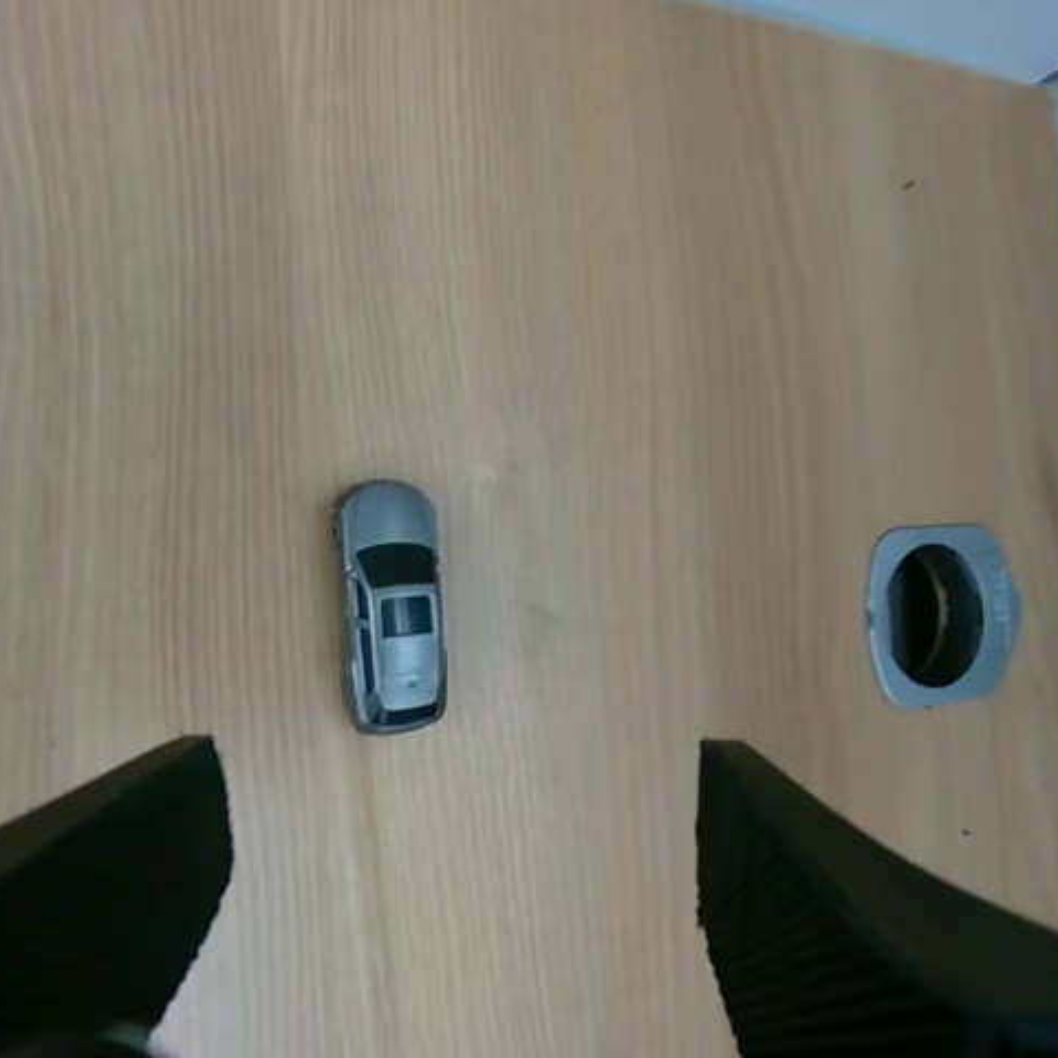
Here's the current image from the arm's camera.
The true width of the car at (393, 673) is 2.5 centimetres.
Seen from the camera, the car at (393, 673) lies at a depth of 22.3 centimetres.
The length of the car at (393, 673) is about 6.7 centimetres.
